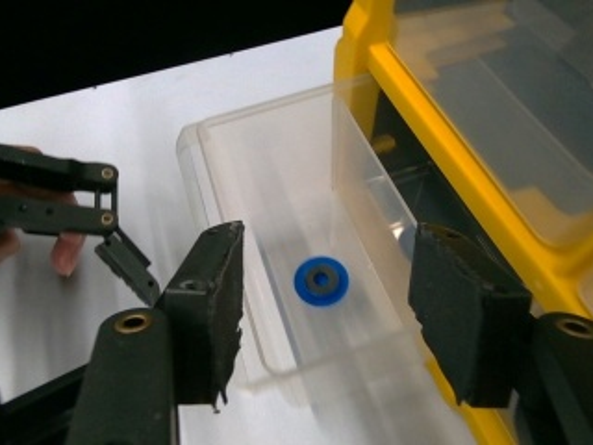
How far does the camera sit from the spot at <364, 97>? Seen from the camera, the spot at <364, 97> lies at a depth of 204 mm.
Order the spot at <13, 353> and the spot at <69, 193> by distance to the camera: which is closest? Of the two, the spot at <13, 353> and the spot at <69, 193>, the one nearest the camera is the spot at <69, 193>.
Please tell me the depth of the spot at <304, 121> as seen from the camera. The estimated depth of the spot at <304, 121> from the camera is 203 mm.
